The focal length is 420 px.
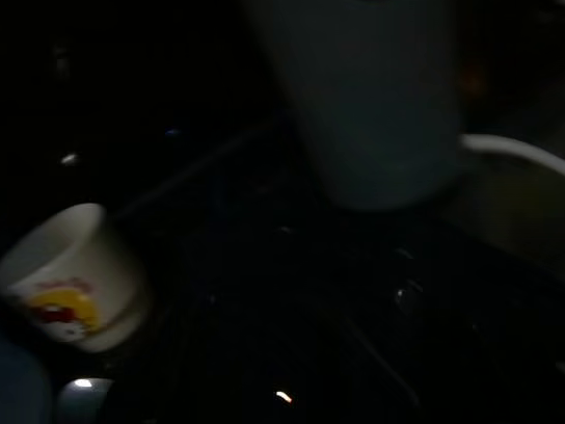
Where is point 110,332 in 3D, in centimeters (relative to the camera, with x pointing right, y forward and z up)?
(-12.5, 30.7, -8.8)

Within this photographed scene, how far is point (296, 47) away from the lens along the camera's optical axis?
25.3 centimetres

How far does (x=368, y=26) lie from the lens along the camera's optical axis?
243 millimetres

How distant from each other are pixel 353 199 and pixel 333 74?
0.095 meters

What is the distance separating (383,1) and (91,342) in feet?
0.965

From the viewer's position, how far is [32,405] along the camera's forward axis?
0.268m

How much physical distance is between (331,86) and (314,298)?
0.132 m

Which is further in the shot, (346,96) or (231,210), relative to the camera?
(231,210)

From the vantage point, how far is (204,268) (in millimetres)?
346

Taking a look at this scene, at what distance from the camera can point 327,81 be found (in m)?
0.261

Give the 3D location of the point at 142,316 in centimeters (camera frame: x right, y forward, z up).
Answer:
(-10.7, 32.4, -8.0)

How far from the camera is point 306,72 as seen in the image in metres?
0.261

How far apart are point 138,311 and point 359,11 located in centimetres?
25.4

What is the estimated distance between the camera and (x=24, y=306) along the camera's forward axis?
280 mm

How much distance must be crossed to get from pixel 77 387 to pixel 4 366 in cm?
6.6

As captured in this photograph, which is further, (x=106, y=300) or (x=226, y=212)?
(x=226, y=212)

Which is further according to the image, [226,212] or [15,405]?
[226,212]

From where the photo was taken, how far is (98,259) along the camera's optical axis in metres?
0.295

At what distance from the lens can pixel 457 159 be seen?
325mm

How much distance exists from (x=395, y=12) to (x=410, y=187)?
11.6 centimetres

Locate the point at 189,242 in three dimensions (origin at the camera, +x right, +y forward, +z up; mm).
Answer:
(-84, 386, -28)
